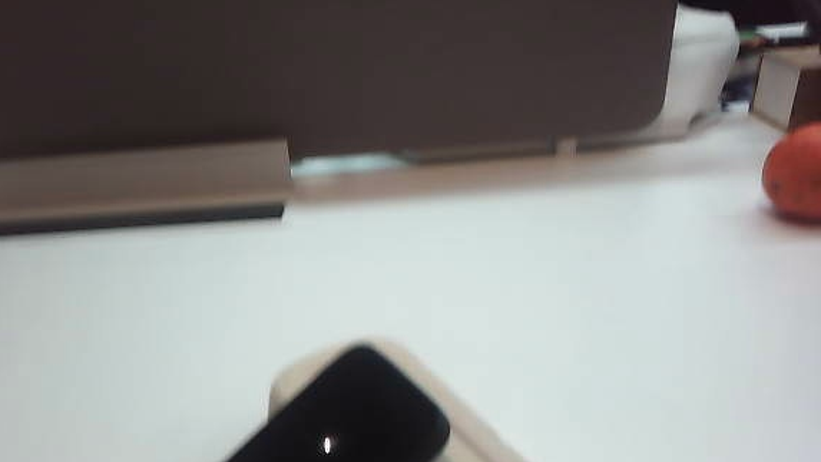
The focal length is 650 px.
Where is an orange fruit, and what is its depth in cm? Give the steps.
Location: (794, 161)
Endpoints: (791, 132), (791, 217)
Span in pixels = 217 - 132 = 85 px
Physical span ~ 7.3 cm
Depth = focal length * physical span / span in pixels = 650 * 7.3 / 85 = 55.8 cm
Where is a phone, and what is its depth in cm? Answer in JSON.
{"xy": [335, 455], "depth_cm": 27.7}
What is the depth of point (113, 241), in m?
0.68
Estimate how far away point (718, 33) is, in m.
0.84
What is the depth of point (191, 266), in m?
0.61
